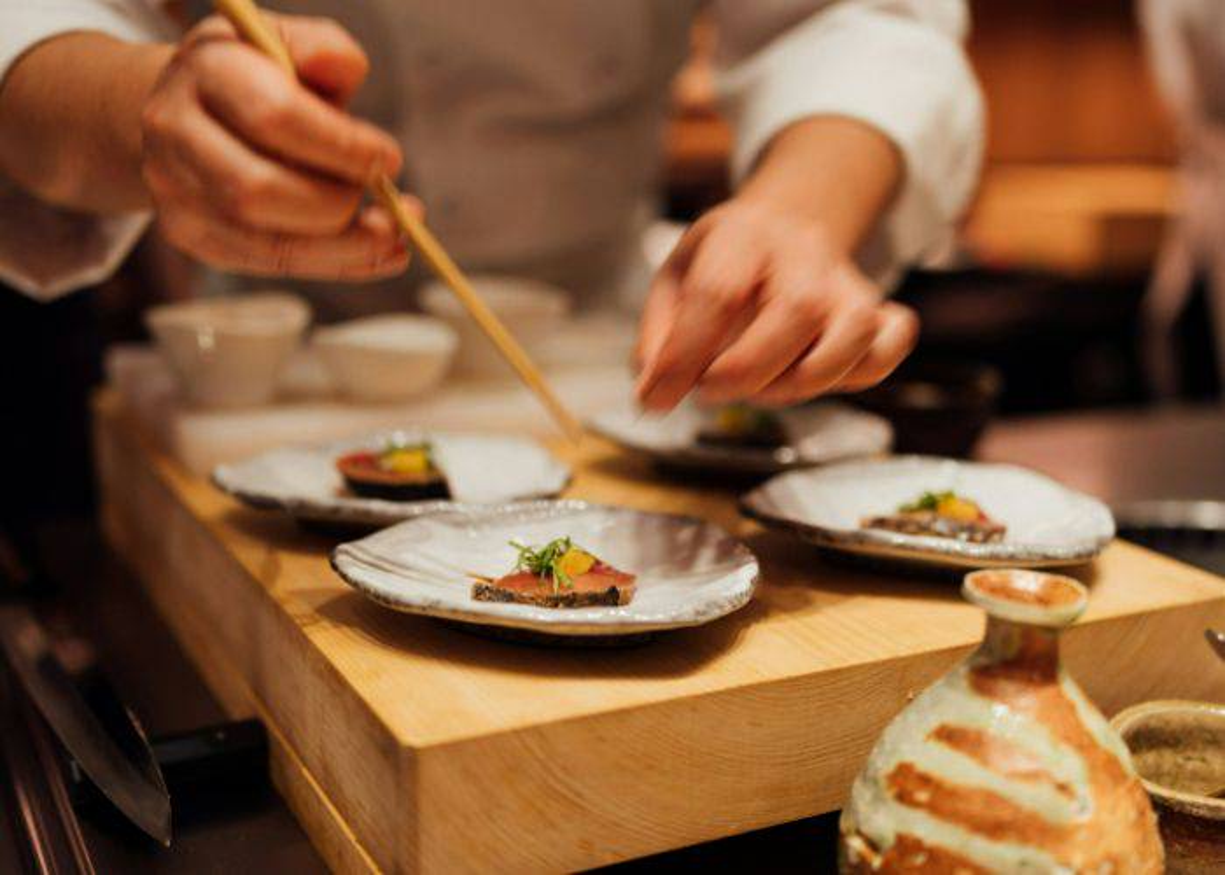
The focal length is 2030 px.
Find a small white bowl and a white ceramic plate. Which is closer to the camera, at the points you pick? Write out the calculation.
Small white bowl: at (230, 345), depth ≈ 108.8 cm
White ceramic plate: at (616, 536), depth ≈ 91.7 cm
Compare the depths: 91.7 < 108.8
Closer: white ceramic plate
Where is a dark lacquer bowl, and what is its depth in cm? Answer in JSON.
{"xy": [937, 405], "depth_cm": 117.2}
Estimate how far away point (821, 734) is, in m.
0.807
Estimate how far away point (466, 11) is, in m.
1.261
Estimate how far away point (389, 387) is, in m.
1.145
